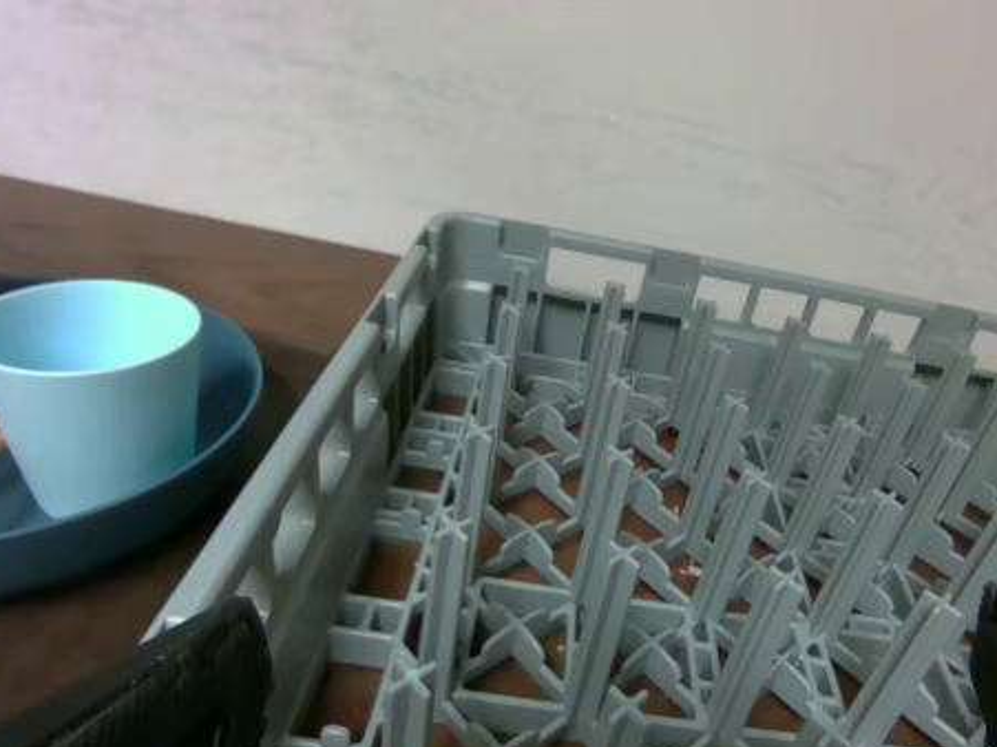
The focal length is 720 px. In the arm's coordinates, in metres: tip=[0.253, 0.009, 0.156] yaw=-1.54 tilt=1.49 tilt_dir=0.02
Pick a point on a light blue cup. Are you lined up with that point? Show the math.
Light blue cup: at (76, 345)
Going straight down, the gripper lands: below the picture
Error right in the picture ≈ -0.207 m
Error up in the picture ≈ 0.196 m
Picture right, in the arm's axes = (cos(yaw), sin(yaw)) = (cos(-1.54), sin(-1.54)) = (0.031, -1.000)
Picture up, in the arm's axes = (-sin(yaw), cos(yaw)) = (1.000, 0.031)
Move = error right * picture right + error up * picture up = -0.207 * (0.031, -1.000) + 0.196 * (1.000, 0.031) = (0.190, 0.213) m
New position = tip + move = (0.253, 0.009) + (0.190, 0.213) = (0.443, 0.222) m
Distance to move = sqrt(0.190^2 + 0.213^2) = 0.285 m
Lined up (within 0.02 m)? 0.285 >= 0.02, so no
